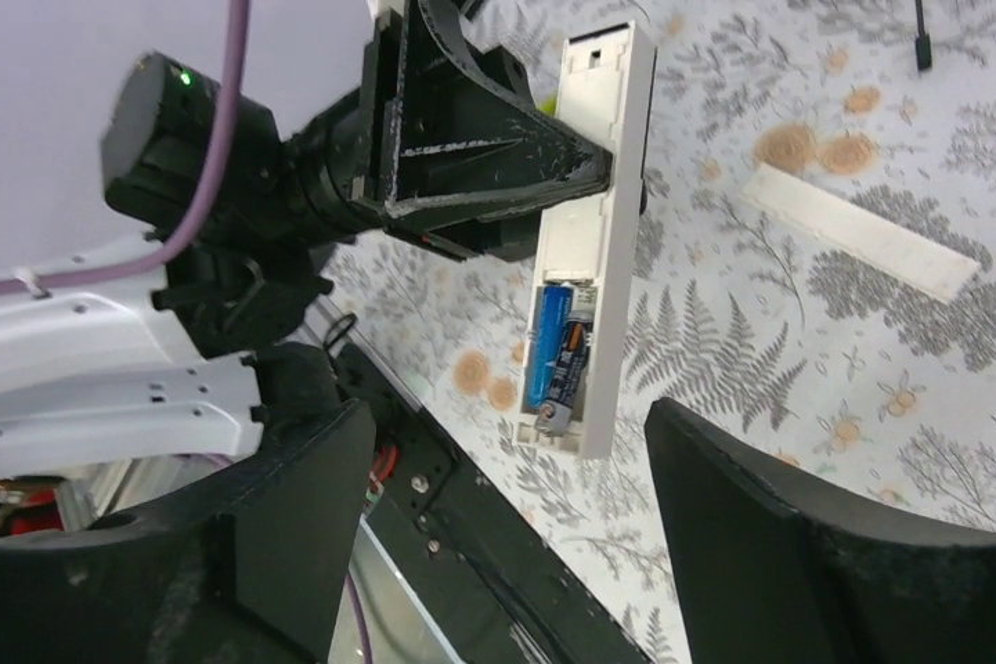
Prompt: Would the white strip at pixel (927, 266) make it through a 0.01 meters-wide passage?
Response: no

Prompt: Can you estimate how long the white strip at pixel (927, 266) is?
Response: around 0.147 meters

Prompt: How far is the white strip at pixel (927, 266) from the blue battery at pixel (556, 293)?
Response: around 0.278 meters

